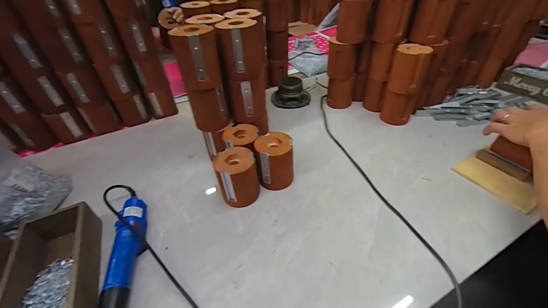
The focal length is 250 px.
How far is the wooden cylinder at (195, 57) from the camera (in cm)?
47.9
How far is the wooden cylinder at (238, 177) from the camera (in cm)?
50.2
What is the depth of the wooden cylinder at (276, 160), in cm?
53.8
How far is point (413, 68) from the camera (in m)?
0.602
